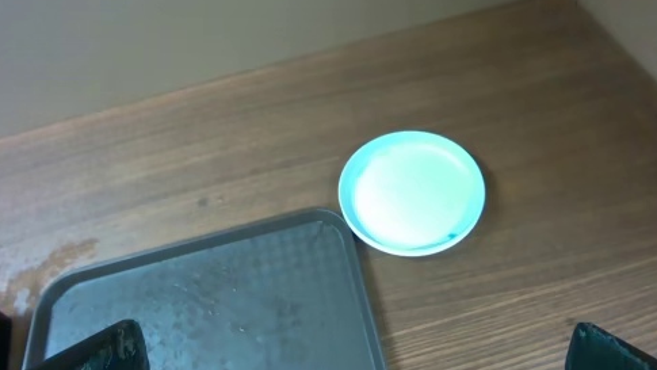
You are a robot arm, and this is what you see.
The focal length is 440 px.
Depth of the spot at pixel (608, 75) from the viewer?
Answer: 65.0 cm
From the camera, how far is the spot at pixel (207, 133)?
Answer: 71.3 cm
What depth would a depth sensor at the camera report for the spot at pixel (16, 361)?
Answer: 54.8 cm
